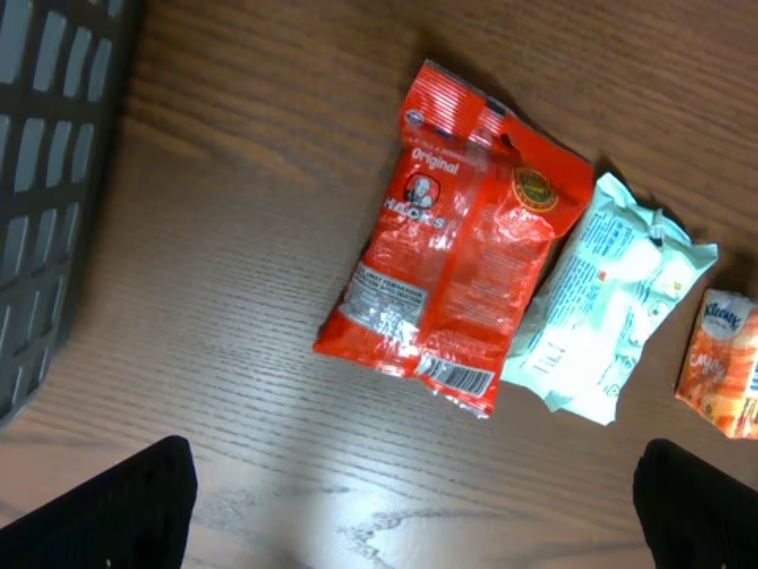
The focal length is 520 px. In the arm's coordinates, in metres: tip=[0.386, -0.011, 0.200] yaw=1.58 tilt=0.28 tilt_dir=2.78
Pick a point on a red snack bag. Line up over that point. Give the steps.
Red snack bag: at (490, 190)
Going straight down, the gripper lands at: (373, 283)
Gap right in the picture: about 0.058 m
Gap up in the picture: about 0.049 m
Picture right, in the arm's axes = (cos(yaw), sin(yaw)) = (cos(1.58), sin(1.58)) = (-0.009, 1.000)
Picture up, in the arm's axes = (-sin(yaw), cos(yaw)) = (-1.000, -0.009)
Move = gap right * picture right + gap up * picture up = 0.058 * (-0.009, 1.000) + 0.049 * (-1.000, -0.009) = (-0.050, 0.058) m
New position = tip + move = (0.386, -0.011) + (-0.050, 0.058) = (0.336, 0.047) m
Length of the move = sqrt((-0.050)^2 + 0.058^2) = 0.077 m
Lined up to begin with (within 0.02 m)? 0.077 >= 0.02, so no
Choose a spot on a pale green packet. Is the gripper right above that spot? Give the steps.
Pale green packet: at (630, 267)
Going straight down, the gripper lands at: (373, 283)
Gap right in the picture: about 0.142 m
Gap up in the picture: about 0.008 m
Picture right, in the arm's axes = (cos(yaw), sin(yaw)) = (cos(1.58), sin(1.58)) = (-0.009, 1.000)
Picture up, in the arm's axes = (-sin(yaw), cos(yaw)) = (-1.000, -0.009)
Move = gap right * picture right + gap up * picture up = 0.142 * (-0.009, 1.000) + 0.008 * (-1.000, -0.009) = (-0.009, 0.142) m
New position = tip + move = (0.386, -0.011) + (-0.009, 0.142) = (0.377, 0.131) m
Length of the move = sqrt((-0.009)^2 + 0.142^2) = 0.142 m
Lined up (within 0.02 m)? 0.142 >= 0.02, so no
